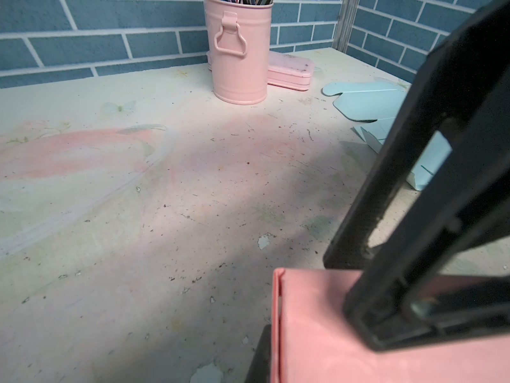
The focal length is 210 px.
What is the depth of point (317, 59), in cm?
55.1
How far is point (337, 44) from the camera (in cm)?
67.8
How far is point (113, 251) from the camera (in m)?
0.175
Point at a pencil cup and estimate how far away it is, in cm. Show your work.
Position in the image: (241, 60)
Endpoints: (209, 52), (269, 52)
Span in the image = 269 - 209 = 60 px
Real span ~ 8.8 cm
Depth = focal length * real span / span in the image = 210 * 8.8 / 60 = 30.8 cm
